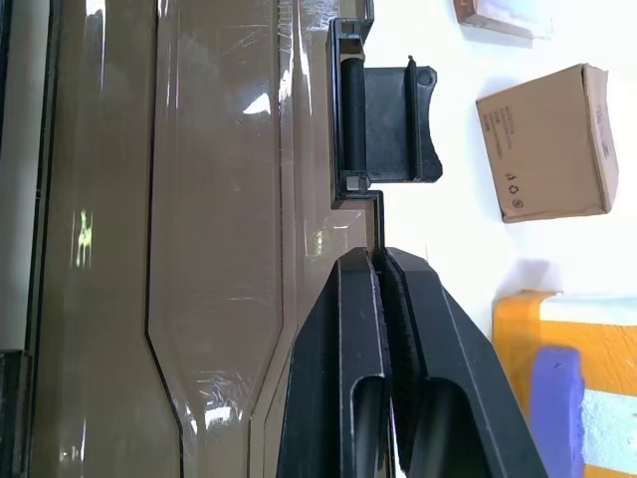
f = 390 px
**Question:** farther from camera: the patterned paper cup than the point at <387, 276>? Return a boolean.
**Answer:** not visible

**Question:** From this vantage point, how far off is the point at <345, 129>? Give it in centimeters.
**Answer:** 10.0

